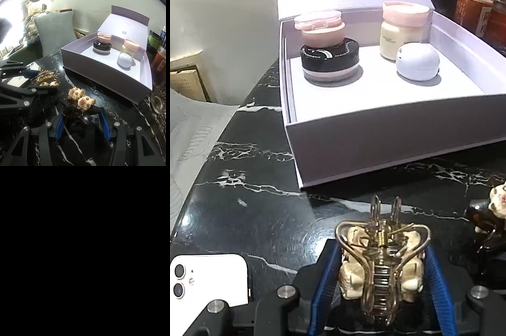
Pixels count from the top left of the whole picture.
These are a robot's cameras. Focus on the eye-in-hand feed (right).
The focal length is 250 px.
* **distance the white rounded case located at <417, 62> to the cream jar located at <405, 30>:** 0.053 m
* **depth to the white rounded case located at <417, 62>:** 0.237 m
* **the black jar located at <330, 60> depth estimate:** 0.239 m
